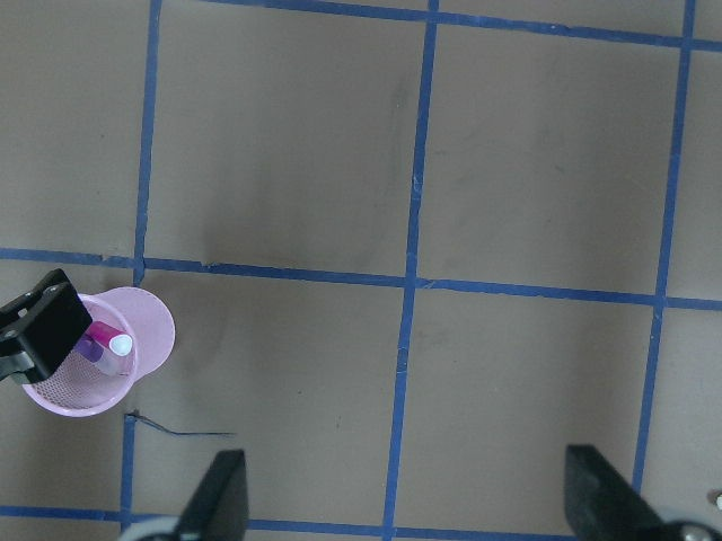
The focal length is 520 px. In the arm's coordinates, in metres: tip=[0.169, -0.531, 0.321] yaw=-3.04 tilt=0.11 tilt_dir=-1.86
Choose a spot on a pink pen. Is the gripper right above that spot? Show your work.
Pink pen: at (106, 335)
Spot straight below the gripper: (362, 331)
Gap right in the image ≈ -0.193 m
Gap up in the image ≈ 0.013 m
Image right, in the arm's axes = (cos(yaw), sin(yaw)) = (cos(-3.04), sin(-3.04)) = (-0.995, -0.101)
Image up, in the arm's axes = (-sin(yaw), cos(yaw)) = (0.101, -0.995)
Move = gap right × image right + gap up × image up = -0.193 × (-0.995, -0.101) + 0.013 × (0.101, -0.995) = (0.193, 0.007) m
Goal = tip + move = (0.169, -0.531) + (0.193, 0.007) = (0.362, -0.524) m
Distance to move = √(0.193² + 0.007²) = 0.193 m
Lined up (within 0.02 m)? 0.193 ≥ 0.02, so no
